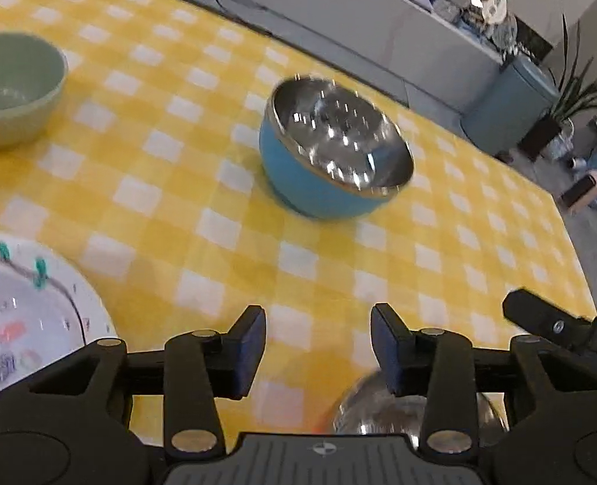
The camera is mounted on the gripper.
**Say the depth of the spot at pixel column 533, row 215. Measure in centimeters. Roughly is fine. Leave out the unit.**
57

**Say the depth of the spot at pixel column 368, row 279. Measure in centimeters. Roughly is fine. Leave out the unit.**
34

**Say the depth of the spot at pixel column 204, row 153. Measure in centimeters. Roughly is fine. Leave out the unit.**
34

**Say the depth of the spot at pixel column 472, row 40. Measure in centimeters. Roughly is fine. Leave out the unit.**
151

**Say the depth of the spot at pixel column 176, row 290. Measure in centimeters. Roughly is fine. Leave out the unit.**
26

